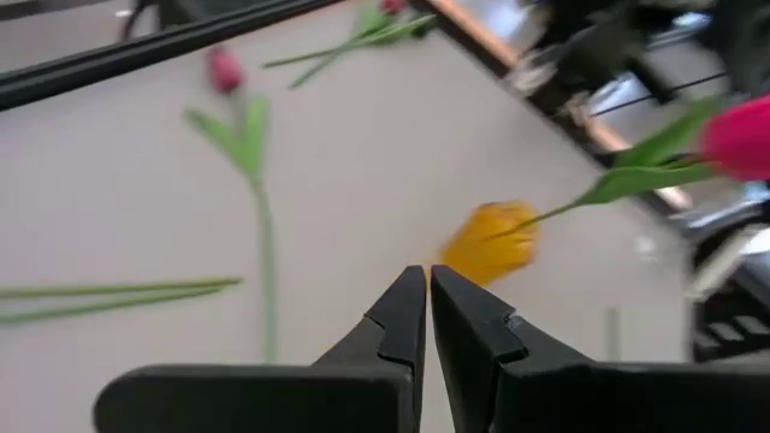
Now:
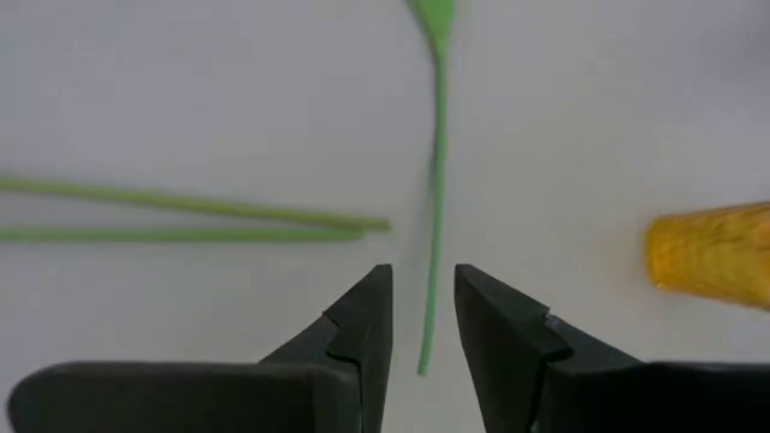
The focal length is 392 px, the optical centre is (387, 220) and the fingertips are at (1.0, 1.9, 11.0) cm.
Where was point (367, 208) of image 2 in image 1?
[222, 272]
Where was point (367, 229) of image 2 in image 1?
[224, 284]
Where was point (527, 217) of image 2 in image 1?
[343, 259]
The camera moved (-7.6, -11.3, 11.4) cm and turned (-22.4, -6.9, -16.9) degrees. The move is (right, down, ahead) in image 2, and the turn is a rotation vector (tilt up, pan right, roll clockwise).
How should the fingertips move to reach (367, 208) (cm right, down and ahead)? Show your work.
In image 1: (222, 272)
Lens distortion: small
Without the rotation = (222, 272) rotated by (22.4, 6.9, 16.9) degrees = (284, 75)
Disparity in y = 75 − 208 = -133 px
Pixels from centre = 75 − 220 = -145 px
Depth = (focal length × move down − pixels from centre × move ahead) ÷ disparity = (392 × (-11.3) − (-145) × 11.4) ÷ (-133) = (-4429.6 − (-1653)) ÷ (-133) = -2776.6 ÷ (-133) = 20.9 cm
Right of the camera = (x − centre x) × depth ÷ focal length = (367 − 387) × 20.9 ÷ 392 = -1.1 cm
Down from the camera = (y − centre y) × depth ÷ focal length = (208 − 220) × 20.9 ÷ 392 = -0.6 cm
From the fingertips = (right, down, depth) − fingertips = (-1.1, -0.6, 20.9) − (1.0, 1.9, 11.0) = (-2.1, -2.5, 9.9) cm
If I closed now, would that point be between the fingertips? no
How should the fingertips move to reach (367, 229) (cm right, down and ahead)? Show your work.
In image 1: (224, 284)
Lens distortion: small
Without the rotation = (224, 284) rotated by (22.4, 6.9, 16.9) degrees = (284, 88)
Disparity in y = 88 − 229 = -141 px
Pixels from centre = 88 − 220 = -132 px
Depth = (focal length × move down − pixels from centre × move ahead) ÷ disparity = (392 × (-11.3) − (-132) × 11.4) ÷ (-141) = (-4429.6 − (-1504.8)) ÷ (-141) = -2924.8 ÷ (-141) = 20.7 cm
Right of the camera = (x − centre x) × depth ÷ focal length = (367 − 387) × 20.7 ÷ 392 = -1.1 cm
Down from the camera = (y − centre y) × depth ÷ focal length = (229 − 220) × 20.7 ÷ 392 = 0.5 cm
From the fingertips = (right, down, depth) − fingertips = (-1.1, 0.5, 20.7) − (1.0, 1.9, 11.0) = (-2.1, -1.4, 9.7) cm
If I closed now, would that point be between the fingertips? no
